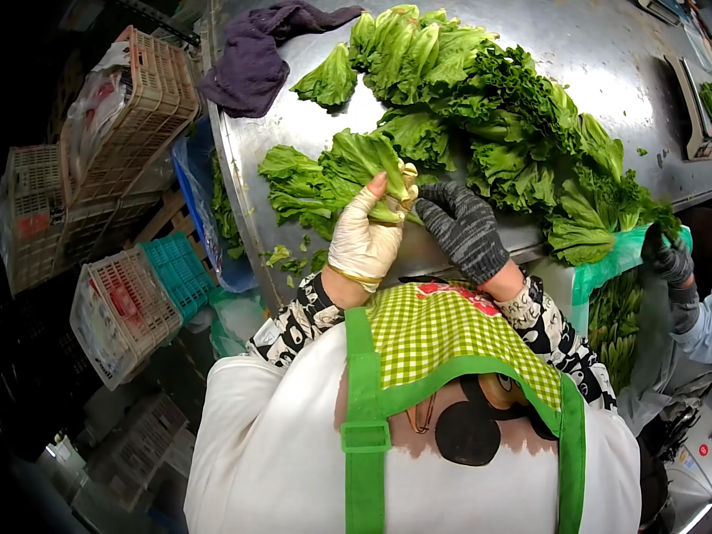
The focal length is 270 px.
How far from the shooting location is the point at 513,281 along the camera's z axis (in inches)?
10.38

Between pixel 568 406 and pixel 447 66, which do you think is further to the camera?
pixel 447 66

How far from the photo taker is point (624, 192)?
0.244 meters

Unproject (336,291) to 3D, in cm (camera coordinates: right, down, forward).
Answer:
(-2.2, 2.7, 29.6)

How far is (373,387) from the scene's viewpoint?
7.06 inches

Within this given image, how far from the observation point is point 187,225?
1179 mm

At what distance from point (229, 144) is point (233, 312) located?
74.0cm

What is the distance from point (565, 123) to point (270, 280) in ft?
1.616

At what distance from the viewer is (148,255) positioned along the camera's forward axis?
943mm

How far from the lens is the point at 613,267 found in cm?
28.5

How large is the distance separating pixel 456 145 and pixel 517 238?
0.185m

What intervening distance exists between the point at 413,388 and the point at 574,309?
0.335 meters

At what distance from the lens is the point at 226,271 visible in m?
0.899

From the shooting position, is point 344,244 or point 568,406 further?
point 344,244

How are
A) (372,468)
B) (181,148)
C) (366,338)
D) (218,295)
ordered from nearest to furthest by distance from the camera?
(372,468), (366,338), (181,148), (218,295)

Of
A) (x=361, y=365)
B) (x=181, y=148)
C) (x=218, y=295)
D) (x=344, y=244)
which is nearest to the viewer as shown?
(x=361, y=365)

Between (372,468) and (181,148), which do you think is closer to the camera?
(372,468)

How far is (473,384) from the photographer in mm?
185

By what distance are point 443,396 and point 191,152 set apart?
1056 millimetres

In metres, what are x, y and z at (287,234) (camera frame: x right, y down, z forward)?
(-0.113, -0.053, 0.438)

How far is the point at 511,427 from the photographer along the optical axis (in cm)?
15.2

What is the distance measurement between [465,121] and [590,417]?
1.170 feet

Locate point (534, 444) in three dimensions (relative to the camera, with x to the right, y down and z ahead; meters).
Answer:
(0.128, 0.132, 0.136)
